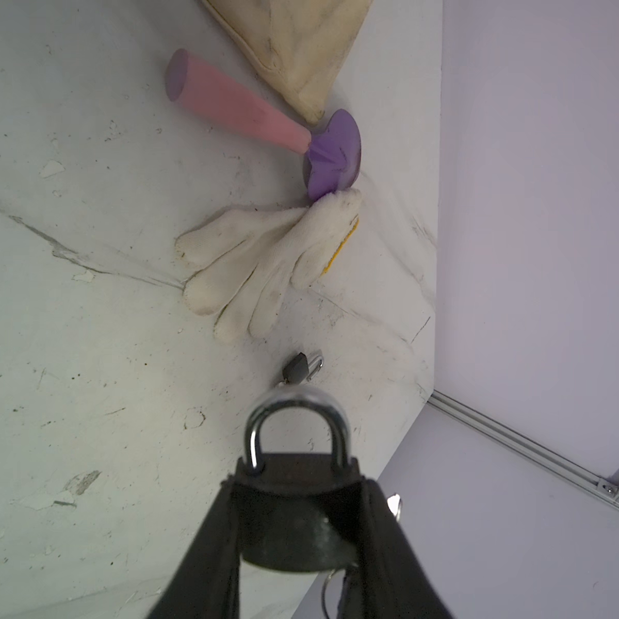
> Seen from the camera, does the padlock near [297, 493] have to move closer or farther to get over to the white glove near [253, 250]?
farther
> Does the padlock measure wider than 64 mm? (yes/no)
No.
